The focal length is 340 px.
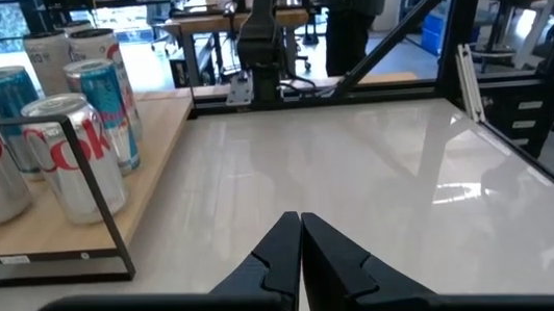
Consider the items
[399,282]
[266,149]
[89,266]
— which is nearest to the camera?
[399,282]

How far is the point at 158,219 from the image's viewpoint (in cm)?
41.6

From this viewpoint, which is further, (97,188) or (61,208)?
(61,208)

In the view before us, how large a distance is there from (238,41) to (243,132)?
0.166 meters

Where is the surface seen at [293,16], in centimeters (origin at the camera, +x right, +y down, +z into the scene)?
(7.6, -67.1, 165.2)

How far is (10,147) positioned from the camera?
1.302 ft

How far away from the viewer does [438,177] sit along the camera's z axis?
1.533 feet

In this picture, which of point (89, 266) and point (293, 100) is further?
point (293, 100)

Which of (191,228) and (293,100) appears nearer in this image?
(191,228)

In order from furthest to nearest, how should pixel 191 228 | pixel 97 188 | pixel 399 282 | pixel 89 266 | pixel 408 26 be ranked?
pixel 408 26 > pixel 191 228 > pixel 89 266 > pixel 97 188 > pixel 399 282

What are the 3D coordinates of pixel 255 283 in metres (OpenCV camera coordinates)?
(-0.004, 0.024, 0.061)

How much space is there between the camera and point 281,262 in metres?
0.070

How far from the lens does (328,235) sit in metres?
0.086

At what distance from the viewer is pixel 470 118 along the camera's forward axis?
0.619 meters

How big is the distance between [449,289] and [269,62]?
0.476m

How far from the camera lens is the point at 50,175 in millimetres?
307

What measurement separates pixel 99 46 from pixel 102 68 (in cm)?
6.5

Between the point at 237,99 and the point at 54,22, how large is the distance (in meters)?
3.594

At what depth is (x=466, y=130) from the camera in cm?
57.8

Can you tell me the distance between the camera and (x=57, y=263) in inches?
13.20

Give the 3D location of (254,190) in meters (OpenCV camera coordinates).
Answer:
(-0.031, 0.049, 0.460)

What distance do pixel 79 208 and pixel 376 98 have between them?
56.8cm

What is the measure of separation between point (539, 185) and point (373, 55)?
355mm
